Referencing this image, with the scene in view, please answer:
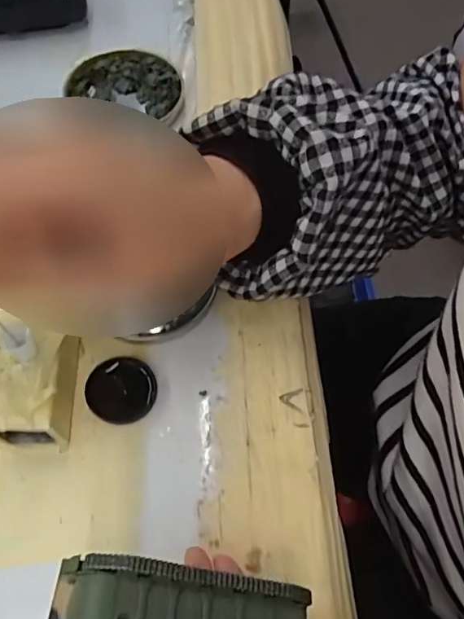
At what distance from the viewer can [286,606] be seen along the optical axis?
0.194 meters

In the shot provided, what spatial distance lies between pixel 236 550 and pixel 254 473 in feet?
0.122

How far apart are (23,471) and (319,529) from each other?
147 millimetres

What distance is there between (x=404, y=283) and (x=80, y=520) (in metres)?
0.412

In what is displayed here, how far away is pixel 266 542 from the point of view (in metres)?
0.235

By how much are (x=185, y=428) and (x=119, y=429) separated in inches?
1.33

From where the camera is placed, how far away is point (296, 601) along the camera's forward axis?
0.644 ft

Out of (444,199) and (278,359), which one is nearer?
(278,359)

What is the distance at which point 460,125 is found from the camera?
0.320 metres

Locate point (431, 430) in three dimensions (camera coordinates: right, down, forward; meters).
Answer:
(0.110, 0.069, 0.287)

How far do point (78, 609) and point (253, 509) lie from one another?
0.096m

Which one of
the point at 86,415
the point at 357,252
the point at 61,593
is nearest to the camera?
the point at 61,593

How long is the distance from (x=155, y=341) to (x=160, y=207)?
84 mm

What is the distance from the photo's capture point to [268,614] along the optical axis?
19.0 cm

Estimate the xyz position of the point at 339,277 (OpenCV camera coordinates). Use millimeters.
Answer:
(61, -16, 309)

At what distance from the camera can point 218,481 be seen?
0.820ft

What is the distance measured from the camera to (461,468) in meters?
0.240

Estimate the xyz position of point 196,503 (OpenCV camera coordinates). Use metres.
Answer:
(-0.017, 0.095, 0.245)

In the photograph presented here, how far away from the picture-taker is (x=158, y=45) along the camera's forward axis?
46.2 centimetres

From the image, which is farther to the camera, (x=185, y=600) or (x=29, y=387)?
(x=29, y=387)

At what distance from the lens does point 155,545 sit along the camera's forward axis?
23.5 centimetres

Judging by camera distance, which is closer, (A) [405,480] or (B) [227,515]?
(B) [227,515]

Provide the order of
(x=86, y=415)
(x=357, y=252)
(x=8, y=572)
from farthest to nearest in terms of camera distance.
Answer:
(x=357, y=252)
(x=86, y=415)
(x=8, y=572)
